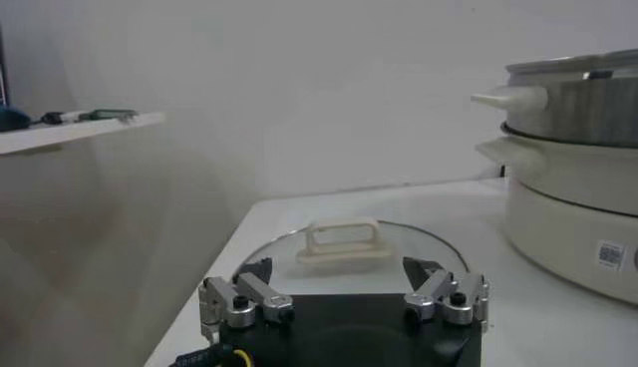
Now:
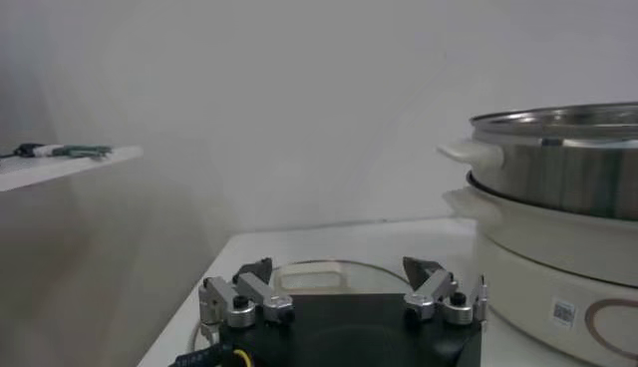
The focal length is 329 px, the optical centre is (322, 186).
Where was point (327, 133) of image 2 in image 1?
[349, 95]
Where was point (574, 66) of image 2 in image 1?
[614, 14]
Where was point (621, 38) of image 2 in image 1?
out of view
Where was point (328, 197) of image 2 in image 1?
[350, 162]
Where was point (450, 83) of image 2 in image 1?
[477, 38]
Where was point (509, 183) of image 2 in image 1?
[553, 124]
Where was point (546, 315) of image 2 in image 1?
[592, 260]
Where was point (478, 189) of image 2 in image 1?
[516, 136]
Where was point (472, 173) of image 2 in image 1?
[506, 123]
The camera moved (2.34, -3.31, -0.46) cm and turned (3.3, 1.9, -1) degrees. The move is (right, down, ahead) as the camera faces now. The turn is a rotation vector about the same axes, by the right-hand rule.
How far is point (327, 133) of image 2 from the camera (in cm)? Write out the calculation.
Match in image 1: (349, 95)
Lens distortion: small
Without the rotation = (349, 95) rotated by (-3.3, -1.9, 1) degrees = (339, 116)
Shift in y = 116 - 133 = -17 px
Pixels from centre = 116 - 186 = -70 px
Depth = (focal length * move down - pixels from centre * move ahead) / shift = (329 * (-3.31) - (-70) * (-0.46)) / (-17) = (-1088.99 - 32.2) / (-17) = -1121.19 / (-17) = 66.0 cm
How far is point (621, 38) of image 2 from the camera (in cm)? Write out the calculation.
Match in image 1: out of view, so can't triangulate
Estimated depth ≈ 59.9 cm
